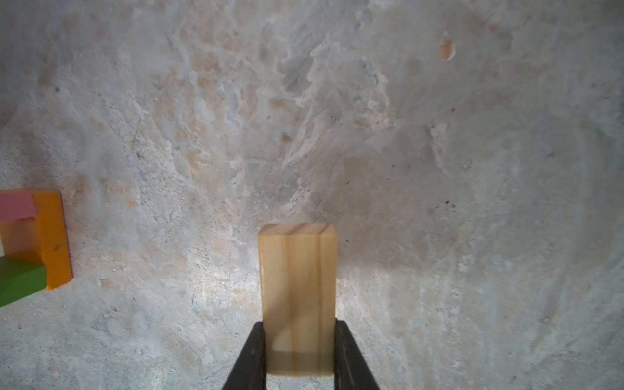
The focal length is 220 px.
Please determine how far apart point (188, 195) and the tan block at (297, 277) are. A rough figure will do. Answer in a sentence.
In the real scene, point (188, 195) and the tan block at (297, 277) are separated by 0.09 metres, point to point.
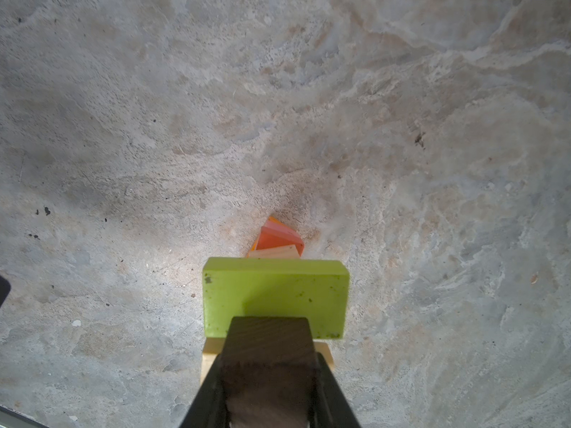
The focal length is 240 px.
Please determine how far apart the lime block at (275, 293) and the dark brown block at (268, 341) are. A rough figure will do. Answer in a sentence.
In the real scene, the lime block at (275, 293) and the dark brown block at (268, 341) are separated by 0.02 metres, point to point.
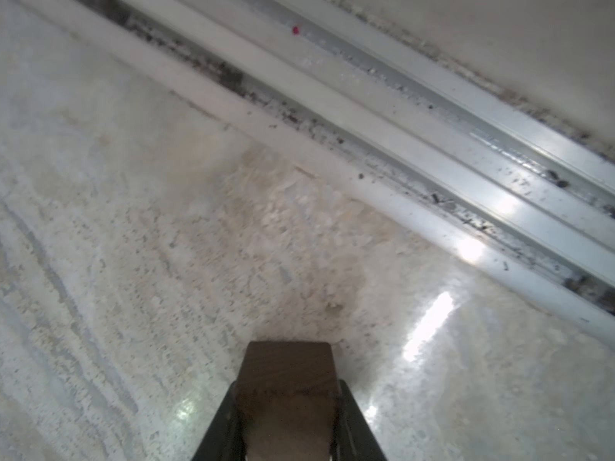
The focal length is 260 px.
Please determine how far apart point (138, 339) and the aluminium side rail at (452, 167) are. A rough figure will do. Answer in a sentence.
In the real scene, point (138, 339) and the aluminium side rail at (452, 167) are separated by 0.14 metres, point to point.
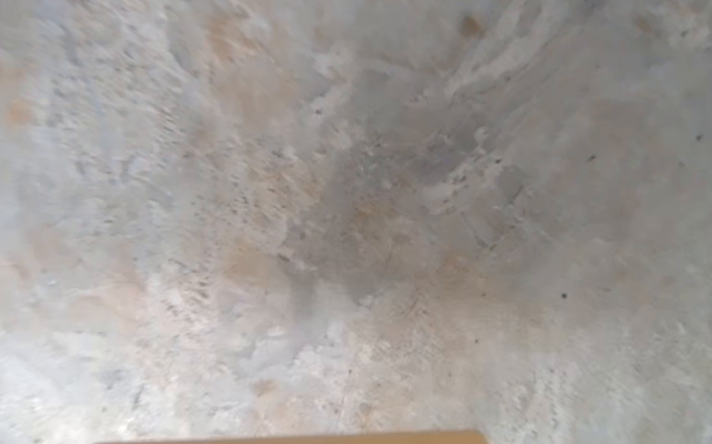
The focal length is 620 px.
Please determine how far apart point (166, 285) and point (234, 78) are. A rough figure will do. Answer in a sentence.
In the real scene, point (166, 285) and point (234, 78) are separated by 0.05 metres, point to point.
